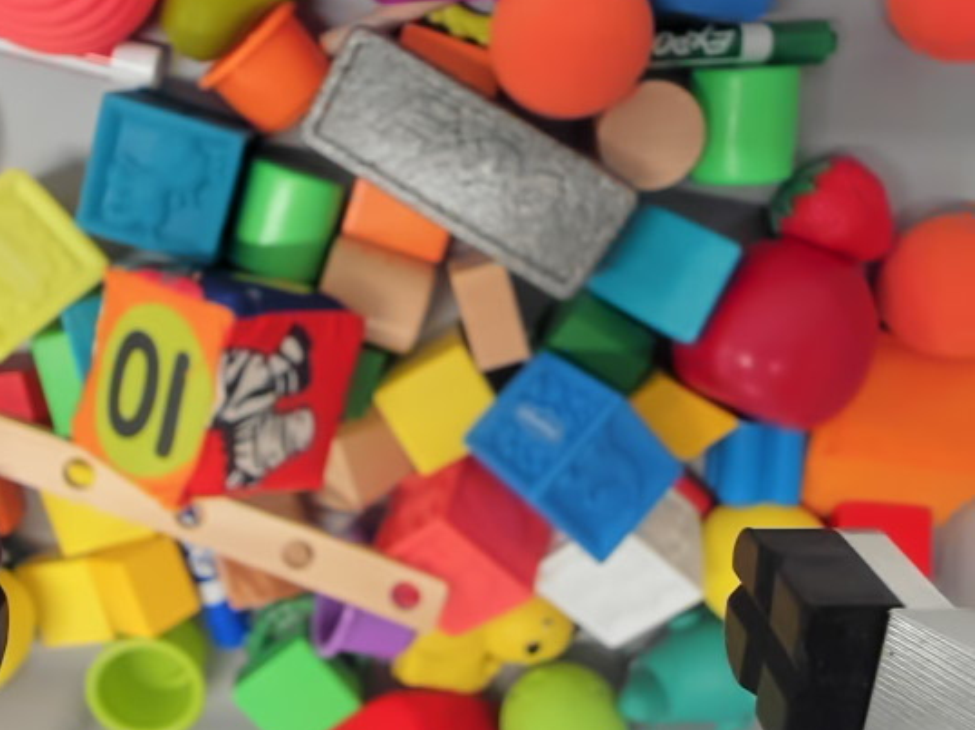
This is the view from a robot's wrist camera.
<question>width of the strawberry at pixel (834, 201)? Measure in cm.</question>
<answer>4.6 centimeters</answer>
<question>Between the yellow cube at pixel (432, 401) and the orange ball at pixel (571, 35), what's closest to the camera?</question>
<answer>the orange ball</answer>
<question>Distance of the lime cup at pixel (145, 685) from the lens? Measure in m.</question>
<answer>0.465 meters</answer>
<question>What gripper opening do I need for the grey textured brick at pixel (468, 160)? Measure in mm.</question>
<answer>50 millimeters</answer>
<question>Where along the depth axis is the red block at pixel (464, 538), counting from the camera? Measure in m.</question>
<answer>0.382 meters</answer>
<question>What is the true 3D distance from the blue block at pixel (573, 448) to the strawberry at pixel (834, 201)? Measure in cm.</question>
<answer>15.1 centimeters</answer>
